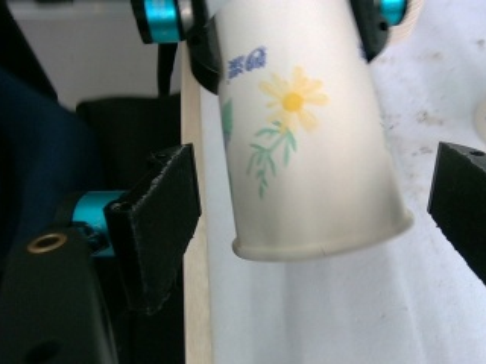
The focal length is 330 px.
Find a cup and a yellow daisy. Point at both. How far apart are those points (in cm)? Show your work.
Cup: at (318, 207), depth: about 9.6 cm
Yellow daisy: at (293, 94), depth: about 9.8 cm
Gap across the image: about 3.4 cm
Depth gap = 9.8 - 9.6 = 0.2 cm
Distance = sqrt(gap across the image^2 + depth gap^2) = sqrt(3.4^2 + 0.2^2) = 3.4 cm
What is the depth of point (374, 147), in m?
0.10
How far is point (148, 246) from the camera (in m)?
0.07
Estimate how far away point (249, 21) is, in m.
0.10
